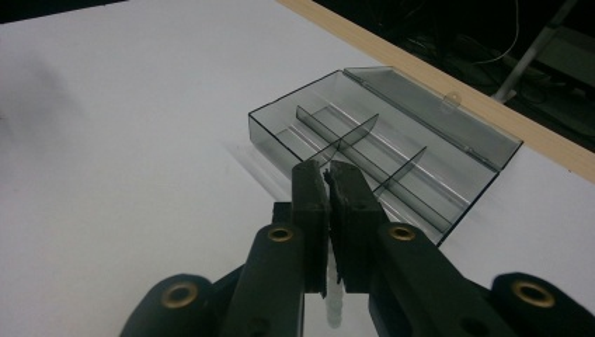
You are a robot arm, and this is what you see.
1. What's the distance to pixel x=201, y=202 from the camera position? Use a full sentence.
Relative to the camera, pixel x=201, y=202 sits at a depth of 10.2 inches.
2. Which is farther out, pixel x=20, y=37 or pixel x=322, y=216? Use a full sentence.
From the camera's viewpoint, the farther of pixel x=20, y=37 and pixel x=322, y=216 is pixel x=20, y=37.
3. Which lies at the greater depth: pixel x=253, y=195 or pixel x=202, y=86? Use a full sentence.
Comparing pixel x=253, y=195 with pixel x=202, y=86, the object at greater depth is pixel x=202, y=86.
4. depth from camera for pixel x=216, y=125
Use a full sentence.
The range from the camera to pixel x=216, y=125 is 12.6 inches.
